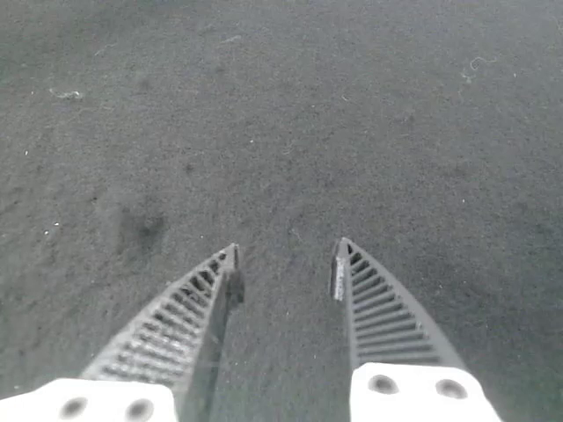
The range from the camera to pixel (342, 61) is 27.4 cm.
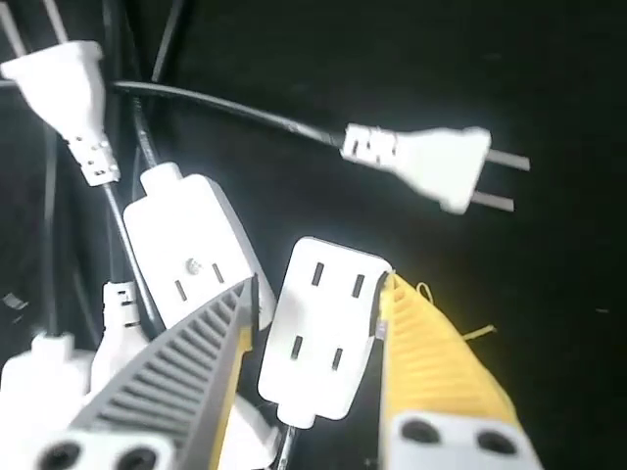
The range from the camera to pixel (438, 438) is 7.5 cm.
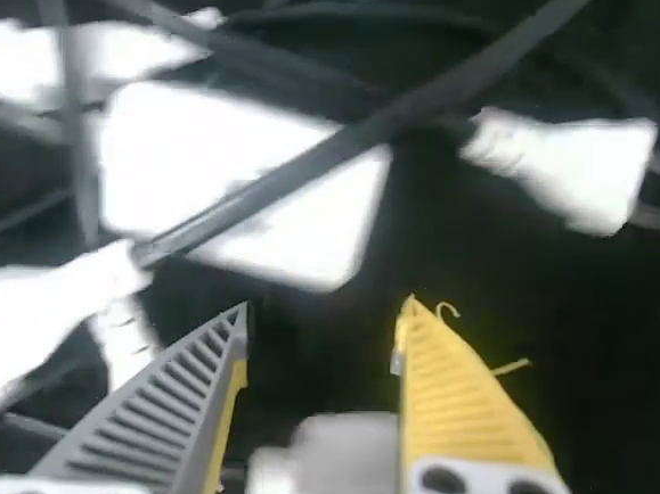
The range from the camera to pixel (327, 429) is 12.9 cm.
